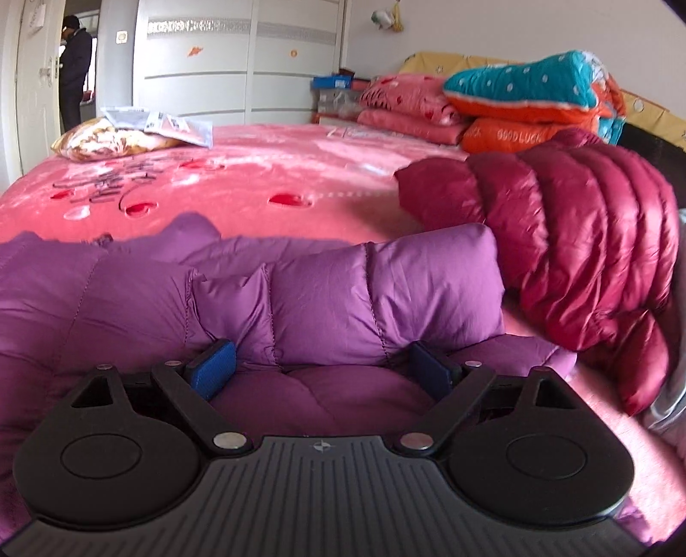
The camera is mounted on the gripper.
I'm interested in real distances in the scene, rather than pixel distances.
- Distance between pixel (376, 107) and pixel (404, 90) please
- 20.7 cm
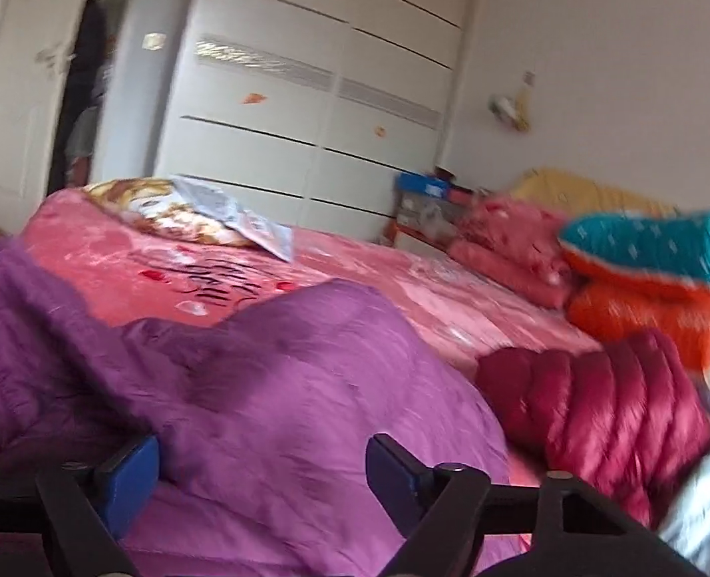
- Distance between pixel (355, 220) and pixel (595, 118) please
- 142.7 cm
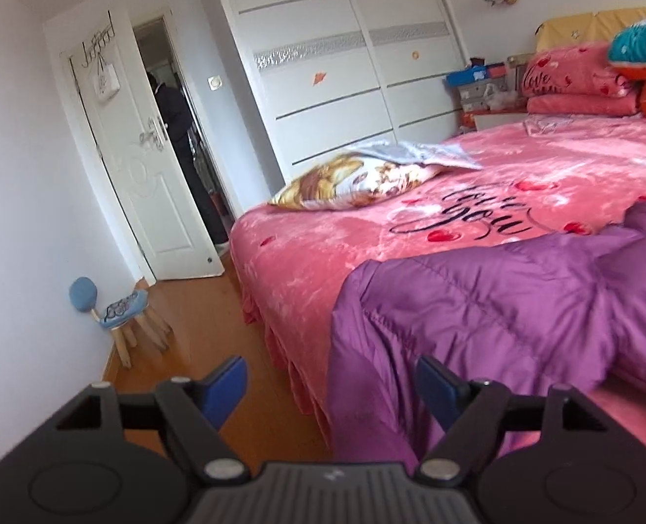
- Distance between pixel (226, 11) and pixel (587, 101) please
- 193.2 cm
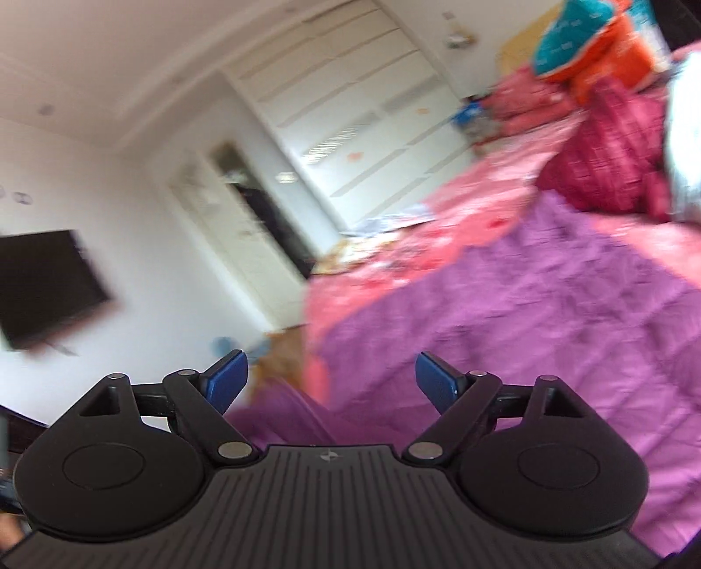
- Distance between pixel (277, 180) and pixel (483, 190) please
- 220.4 cm
